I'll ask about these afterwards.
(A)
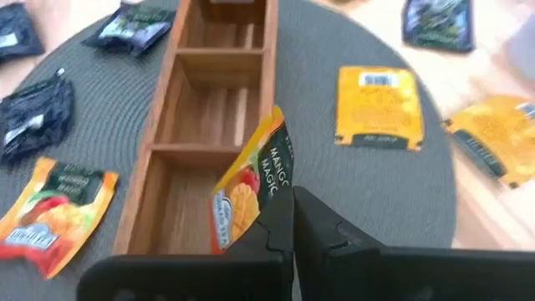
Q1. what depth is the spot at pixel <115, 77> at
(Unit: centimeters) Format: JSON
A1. {"answer_cm": 24.6}

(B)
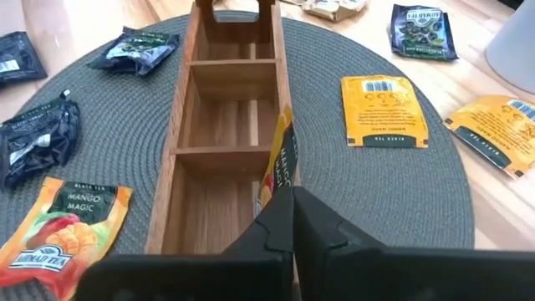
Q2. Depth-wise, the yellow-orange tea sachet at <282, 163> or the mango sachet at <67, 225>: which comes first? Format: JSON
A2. {"answer": "yellow-orange tea sachet"}

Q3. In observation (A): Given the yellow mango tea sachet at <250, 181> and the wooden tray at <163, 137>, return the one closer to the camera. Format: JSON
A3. {"answer": "yellow mango tea sachet"}

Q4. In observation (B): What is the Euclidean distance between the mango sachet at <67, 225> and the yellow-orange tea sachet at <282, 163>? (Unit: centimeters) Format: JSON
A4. {"answer_cm": 15.7}

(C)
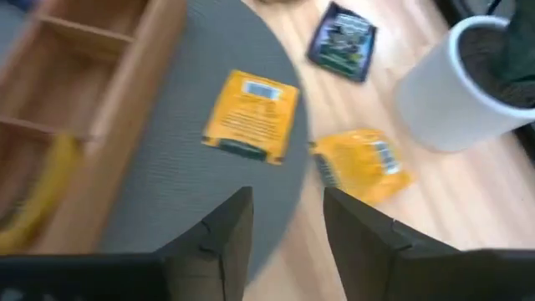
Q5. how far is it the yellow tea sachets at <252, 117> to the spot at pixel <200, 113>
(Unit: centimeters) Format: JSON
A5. {"answer_cm": 4.5}

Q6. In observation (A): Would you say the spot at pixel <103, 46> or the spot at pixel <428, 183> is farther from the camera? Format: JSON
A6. {"answer": "spot at pixel <103, 46>"}

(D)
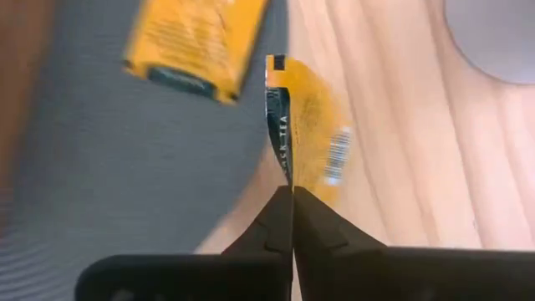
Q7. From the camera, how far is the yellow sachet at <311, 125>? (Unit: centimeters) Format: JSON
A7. {"answer_cm": 12.8}

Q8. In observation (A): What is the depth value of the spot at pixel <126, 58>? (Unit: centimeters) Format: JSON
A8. {"answer_cm": 25.6}

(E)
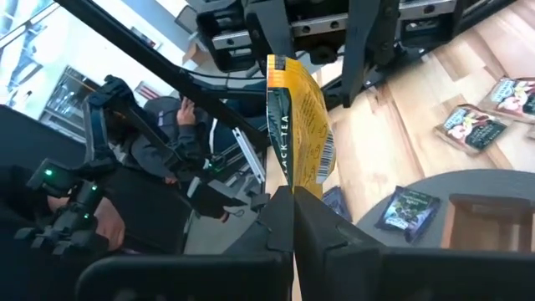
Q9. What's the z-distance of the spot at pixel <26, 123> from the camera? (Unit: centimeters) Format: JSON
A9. {"answer_cm": 181.7}

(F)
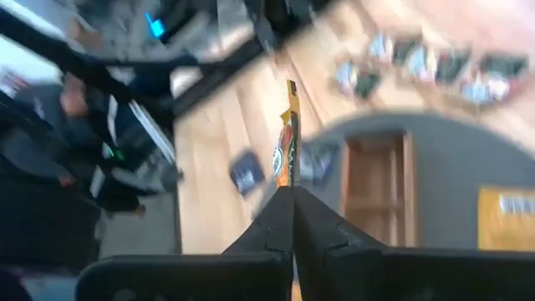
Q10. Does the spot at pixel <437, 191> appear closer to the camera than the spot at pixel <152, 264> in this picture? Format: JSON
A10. {"answer": false}

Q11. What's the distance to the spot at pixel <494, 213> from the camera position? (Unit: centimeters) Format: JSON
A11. {"answer_cm": 26.9}

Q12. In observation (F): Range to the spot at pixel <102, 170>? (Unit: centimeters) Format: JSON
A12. {"answer_cm": 77.2}

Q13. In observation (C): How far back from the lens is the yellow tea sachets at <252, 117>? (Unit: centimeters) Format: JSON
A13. {"answer_cm": 22.7}

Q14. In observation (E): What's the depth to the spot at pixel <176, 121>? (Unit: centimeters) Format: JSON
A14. {"answer_cm": 150.0}

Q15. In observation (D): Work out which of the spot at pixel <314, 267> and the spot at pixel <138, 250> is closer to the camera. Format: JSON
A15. {"answer": "spot at pixel <314, 267>"}

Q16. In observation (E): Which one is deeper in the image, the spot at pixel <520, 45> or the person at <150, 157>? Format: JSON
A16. {"answer": "person at <150, 157>"}

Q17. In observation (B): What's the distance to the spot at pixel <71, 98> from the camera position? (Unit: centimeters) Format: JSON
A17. {"answer_cm": 24.4}

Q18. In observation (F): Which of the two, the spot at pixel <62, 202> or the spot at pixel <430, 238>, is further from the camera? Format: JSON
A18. {"answer": "spot at pixel <62, 202>"}

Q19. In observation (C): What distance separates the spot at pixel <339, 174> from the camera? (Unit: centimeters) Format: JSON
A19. {"answer_cm": 22.2}

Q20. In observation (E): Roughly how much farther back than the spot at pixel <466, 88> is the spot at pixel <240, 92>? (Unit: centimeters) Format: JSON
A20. {"answer_cm": 18.5}

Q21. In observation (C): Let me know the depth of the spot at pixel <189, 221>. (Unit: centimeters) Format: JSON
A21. {"answer_cm": 19.8}

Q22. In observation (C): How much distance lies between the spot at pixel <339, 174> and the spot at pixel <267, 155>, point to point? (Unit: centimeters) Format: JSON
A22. {"answer_cm": 6.1}

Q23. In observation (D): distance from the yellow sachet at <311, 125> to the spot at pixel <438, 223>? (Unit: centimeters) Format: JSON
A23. {"answer_cm": 9.9}

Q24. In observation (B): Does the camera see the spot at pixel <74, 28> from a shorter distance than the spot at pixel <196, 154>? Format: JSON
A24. {"answer": false}

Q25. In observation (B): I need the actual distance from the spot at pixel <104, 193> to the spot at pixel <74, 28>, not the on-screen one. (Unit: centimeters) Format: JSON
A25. {"answer_cm": 22.5}

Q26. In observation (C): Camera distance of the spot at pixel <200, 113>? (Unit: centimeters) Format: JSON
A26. {"answer_cm": 23.0}

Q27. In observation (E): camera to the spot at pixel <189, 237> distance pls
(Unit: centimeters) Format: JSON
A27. {"answer_cm": 238.8}

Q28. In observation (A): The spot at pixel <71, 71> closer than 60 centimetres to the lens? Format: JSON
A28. {"answer": true}

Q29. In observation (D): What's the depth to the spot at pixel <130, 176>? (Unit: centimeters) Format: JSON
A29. {"answer_cm": 15.7}

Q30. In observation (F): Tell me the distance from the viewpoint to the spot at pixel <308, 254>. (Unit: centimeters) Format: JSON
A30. {"answer_cm": 7.8}

